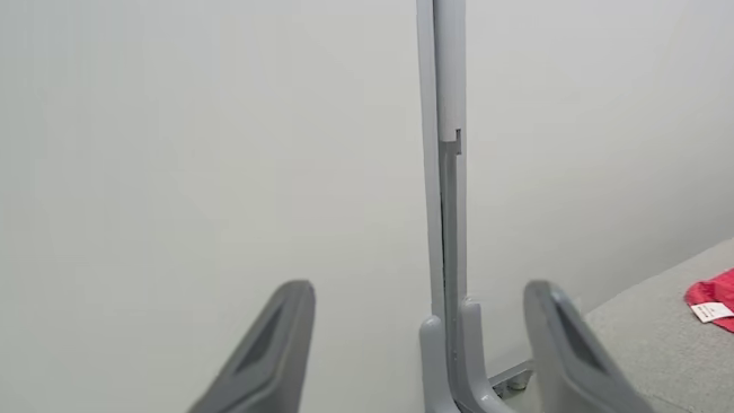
distance from camera to the point at 12,350?
The point at 12,350 has a depth from the camera of 20.1 in.
Looking at this photo, would you say the point at 477,156 is nearer to the camera than the point at 136,204?
No.
depth of the point at 368,25
The estimated depth of the point at 368,25 from the camera is 25.5 in.
